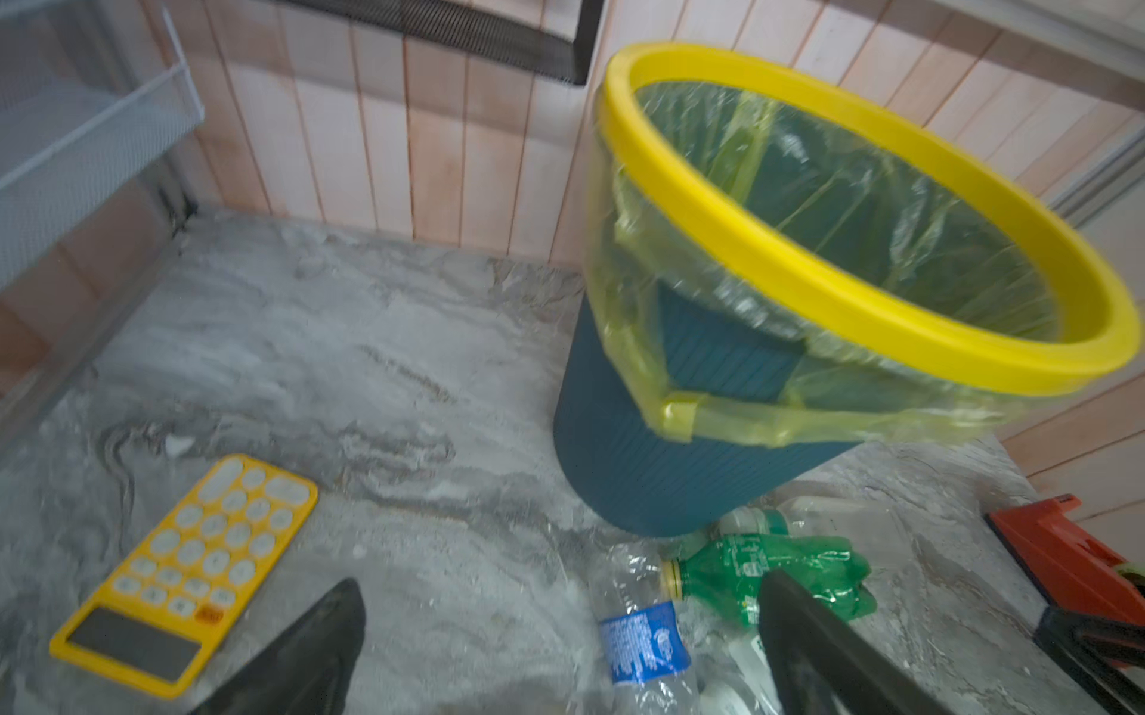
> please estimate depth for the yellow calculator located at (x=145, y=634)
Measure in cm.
25.7 centimeters
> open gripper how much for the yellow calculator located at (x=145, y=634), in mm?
89 millimeters
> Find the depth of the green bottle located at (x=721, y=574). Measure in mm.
333 millimeters
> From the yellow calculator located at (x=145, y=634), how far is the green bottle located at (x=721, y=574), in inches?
16.1 inches
